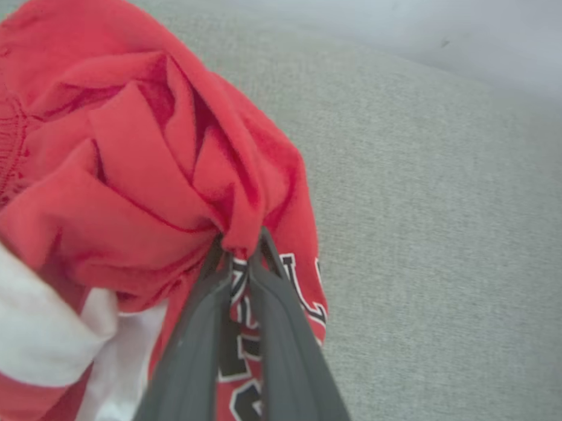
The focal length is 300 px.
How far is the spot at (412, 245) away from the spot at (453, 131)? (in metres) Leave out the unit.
0.093

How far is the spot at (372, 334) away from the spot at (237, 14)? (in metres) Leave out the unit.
0.223

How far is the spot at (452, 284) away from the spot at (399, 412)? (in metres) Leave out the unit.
0.075

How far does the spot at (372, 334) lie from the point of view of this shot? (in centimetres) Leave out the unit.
16.3

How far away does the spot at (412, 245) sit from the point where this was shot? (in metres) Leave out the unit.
0.181

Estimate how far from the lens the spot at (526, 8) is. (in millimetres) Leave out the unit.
323

